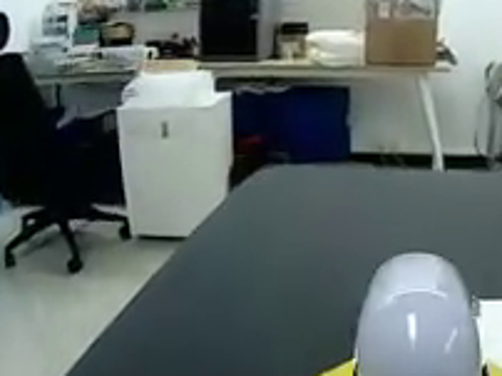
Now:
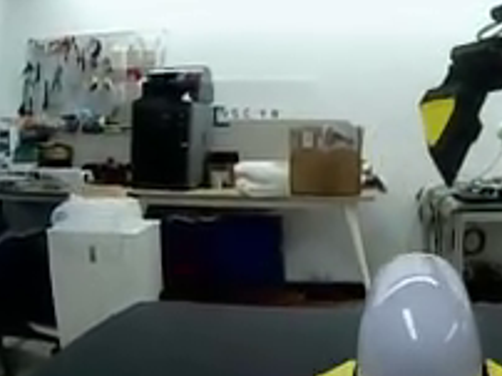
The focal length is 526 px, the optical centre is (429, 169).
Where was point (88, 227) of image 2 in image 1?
[159, 103]
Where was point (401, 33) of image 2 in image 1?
out of view
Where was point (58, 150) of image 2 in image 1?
[119, 29]
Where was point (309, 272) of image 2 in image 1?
[376, 143]
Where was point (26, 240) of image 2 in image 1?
[92, 120]
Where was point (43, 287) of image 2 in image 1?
[112, 166]
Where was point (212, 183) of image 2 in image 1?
[282, 53]
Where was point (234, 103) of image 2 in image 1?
out of view
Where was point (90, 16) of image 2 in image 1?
out of view
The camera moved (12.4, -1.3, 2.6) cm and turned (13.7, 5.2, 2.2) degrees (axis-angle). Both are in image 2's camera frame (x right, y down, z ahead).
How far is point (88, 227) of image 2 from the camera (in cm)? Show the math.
Match in image 1: (159, 103)
Lens distortion: too large to triangulate
Estimated depth ≈ 185.9 cm
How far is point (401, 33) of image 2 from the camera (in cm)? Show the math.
Match in image 1: out of view, so can't triangulate
Estimated depth ≈ 314.2 cm
